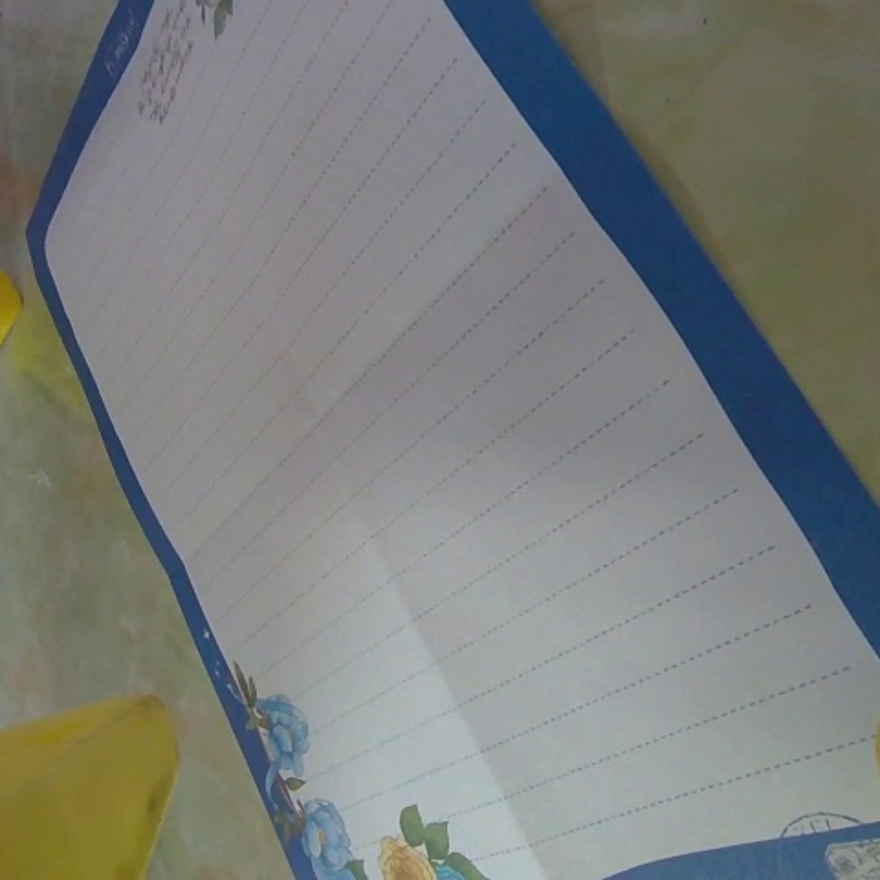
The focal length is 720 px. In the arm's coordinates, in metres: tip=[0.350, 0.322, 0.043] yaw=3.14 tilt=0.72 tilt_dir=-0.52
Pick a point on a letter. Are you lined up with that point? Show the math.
Letter: at (473, 459)
Going straight down, the gripper lands at: (633, 650)
Error right in the picture ~ -0.032 m
Error up in the picture ~ 0.030 m
Picture right, in the arm's axes = (cos(yaw), sin(yaw)) = (cos(3.14), sin(3.14)) = (-1.000, 0.002)
Picture up, in the arm's axes = (-sin(yaw), cos(yaw)) = (-0.002, -1.000)
Move = error right * picture right + error up * picture up = -0.032 * (-1.000, 0.002) + 0.030 * (-0.002, -1.000) = (0.032, -0.030) m
New position = tip + move = (0.350, 0.322) + (0.032, -0.030) = (0.382, 0.292) m
Length of the move = sqrt(0.032**2 + (-0.030)**2) = 0.044 m
Lined up (within 0.02 m)? 0.044 >= 0.02, so no
